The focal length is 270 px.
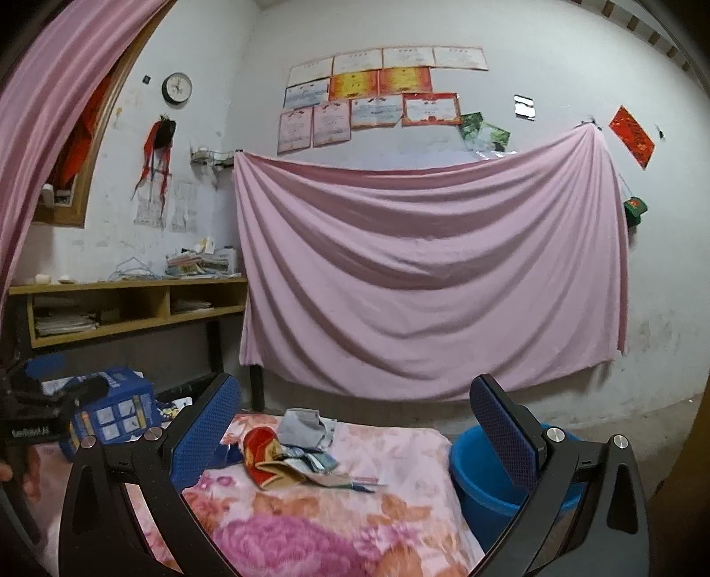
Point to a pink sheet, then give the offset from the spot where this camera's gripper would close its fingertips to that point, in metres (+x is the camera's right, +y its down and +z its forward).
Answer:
[422,275], offset (0.273, -0.114, 0.911)

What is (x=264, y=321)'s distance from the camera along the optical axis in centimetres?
115.8

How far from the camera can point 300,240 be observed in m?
1.159

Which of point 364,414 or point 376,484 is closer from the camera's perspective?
point 376,484

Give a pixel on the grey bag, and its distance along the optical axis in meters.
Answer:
[304, 426], 0.357 meters

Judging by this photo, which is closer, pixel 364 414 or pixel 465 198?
pixel 465 198

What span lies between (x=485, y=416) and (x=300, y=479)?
0.267 metres

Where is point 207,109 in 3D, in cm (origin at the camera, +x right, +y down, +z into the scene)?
(-84.4, -109.0, 116.1)

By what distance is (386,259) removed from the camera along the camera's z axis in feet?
3.499

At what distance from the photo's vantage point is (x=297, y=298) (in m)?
1.141

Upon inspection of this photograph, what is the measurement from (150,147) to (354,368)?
1.379 m

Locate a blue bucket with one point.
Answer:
[502, 480]

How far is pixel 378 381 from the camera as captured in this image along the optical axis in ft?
3.466

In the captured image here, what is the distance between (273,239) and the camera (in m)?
1.154

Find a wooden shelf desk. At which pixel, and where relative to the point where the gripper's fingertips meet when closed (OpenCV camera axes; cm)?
[129,306], offset (-85.2, 0.6, 66.0)

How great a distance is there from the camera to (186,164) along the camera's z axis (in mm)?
1116

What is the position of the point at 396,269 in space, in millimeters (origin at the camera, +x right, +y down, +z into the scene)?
(173, -102, 1060)

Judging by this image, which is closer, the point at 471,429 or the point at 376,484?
the point at 376,484

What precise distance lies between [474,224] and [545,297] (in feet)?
1.359

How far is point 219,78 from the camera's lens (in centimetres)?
116.1

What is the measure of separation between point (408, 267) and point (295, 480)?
0.895 metres
